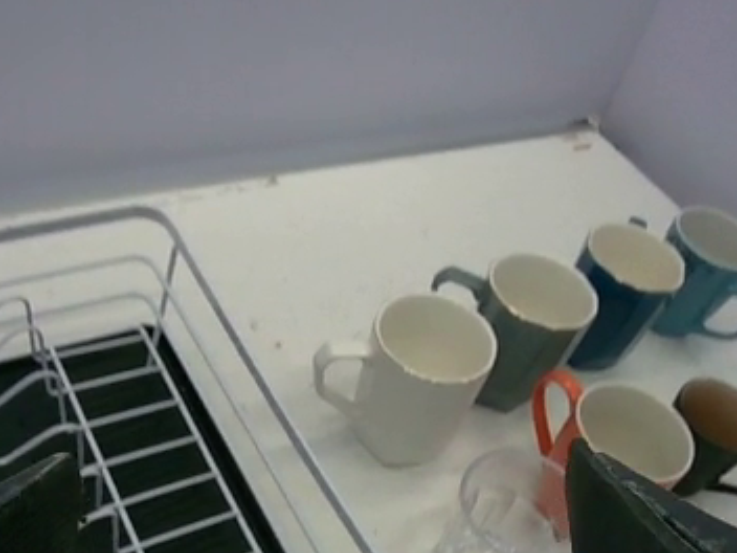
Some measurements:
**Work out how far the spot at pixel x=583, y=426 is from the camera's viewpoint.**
about 54.5 cm

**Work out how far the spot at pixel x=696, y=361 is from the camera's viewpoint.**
about 75.8 cm

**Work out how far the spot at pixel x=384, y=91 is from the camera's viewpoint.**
about 87.6 cm

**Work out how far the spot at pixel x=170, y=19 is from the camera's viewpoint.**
about 70.2 cm

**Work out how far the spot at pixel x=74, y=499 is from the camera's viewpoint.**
about 15.4 cm

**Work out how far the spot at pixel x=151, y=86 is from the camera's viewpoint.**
about 73.4 cm

